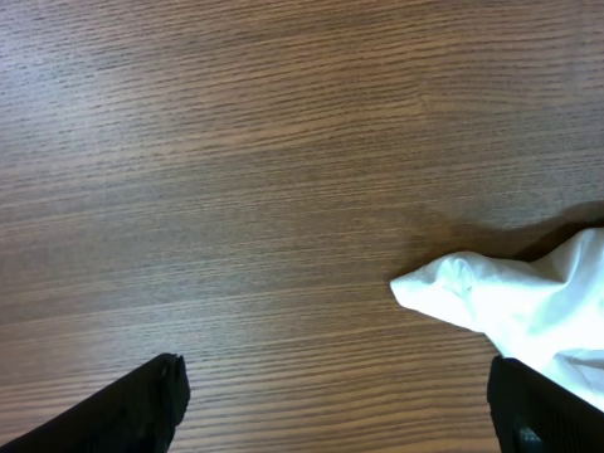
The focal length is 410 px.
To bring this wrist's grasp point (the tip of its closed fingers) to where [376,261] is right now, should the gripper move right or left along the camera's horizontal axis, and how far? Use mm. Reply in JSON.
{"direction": "right", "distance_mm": 36}

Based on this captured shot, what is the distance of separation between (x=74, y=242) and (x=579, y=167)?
0.930 ft

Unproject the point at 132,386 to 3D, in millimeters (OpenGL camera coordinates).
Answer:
(-30, -29, -76)

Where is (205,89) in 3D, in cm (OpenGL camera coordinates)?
(-4.7, 6.8, -20.8)

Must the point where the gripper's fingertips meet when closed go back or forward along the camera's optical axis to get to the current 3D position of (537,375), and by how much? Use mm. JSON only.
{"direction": "back", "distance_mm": 19}

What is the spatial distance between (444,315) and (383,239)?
59mm

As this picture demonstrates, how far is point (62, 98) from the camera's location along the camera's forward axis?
216 mm

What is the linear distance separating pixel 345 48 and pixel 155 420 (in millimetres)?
174

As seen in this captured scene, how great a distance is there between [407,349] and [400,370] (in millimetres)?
17

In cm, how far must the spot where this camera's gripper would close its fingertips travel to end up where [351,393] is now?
19.4

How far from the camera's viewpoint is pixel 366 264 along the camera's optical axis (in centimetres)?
23.6

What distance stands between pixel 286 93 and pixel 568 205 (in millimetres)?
164

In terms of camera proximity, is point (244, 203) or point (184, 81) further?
point (244, 203)

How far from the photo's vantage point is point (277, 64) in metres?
0.200

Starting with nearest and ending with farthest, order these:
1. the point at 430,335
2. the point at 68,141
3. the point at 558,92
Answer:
the point at 558,92, the point at 68,141, the point at 430,335

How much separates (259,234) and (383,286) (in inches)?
3.08

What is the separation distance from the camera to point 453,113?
201mm

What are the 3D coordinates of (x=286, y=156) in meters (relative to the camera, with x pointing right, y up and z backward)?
(-0.008, 0.037, -0.217)

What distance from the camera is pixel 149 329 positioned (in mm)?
264

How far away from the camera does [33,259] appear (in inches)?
9.94

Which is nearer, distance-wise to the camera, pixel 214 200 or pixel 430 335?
pixel 214 200

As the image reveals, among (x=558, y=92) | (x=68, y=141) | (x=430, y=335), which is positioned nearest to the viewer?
(x=558, y=92)

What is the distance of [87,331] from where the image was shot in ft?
0.881

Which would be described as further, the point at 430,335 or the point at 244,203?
the point at 430,335

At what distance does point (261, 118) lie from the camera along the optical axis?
0.211 m

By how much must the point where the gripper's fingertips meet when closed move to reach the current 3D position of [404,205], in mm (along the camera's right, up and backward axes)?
(48, 46, -126)

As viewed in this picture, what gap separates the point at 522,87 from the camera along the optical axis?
19.3cm
